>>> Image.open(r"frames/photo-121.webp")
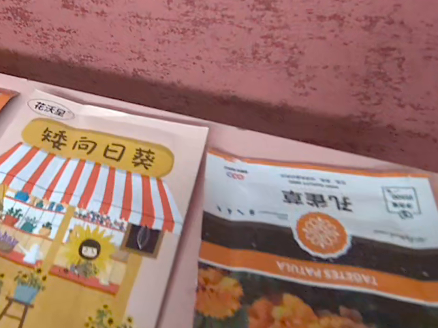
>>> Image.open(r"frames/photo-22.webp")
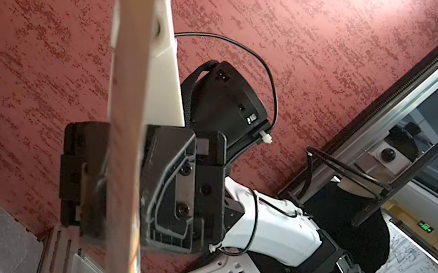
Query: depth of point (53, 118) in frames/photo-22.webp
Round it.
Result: about 67 cm
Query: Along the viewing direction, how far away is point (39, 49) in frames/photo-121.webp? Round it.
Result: about 44 cm
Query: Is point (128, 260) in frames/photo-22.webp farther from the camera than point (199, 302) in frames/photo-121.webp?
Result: no
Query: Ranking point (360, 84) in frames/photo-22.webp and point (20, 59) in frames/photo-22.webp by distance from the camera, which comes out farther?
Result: point (360, 84) in frames/photo-22.webp
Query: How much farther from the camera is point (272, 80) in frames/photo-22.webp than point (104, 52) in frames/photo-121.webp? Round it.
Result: 26 cm
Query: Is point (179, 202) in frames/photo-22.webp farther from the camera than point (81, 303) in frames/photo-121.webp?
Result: yes
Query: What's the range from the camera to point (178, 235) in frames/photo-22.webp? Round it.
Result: about 22 cm
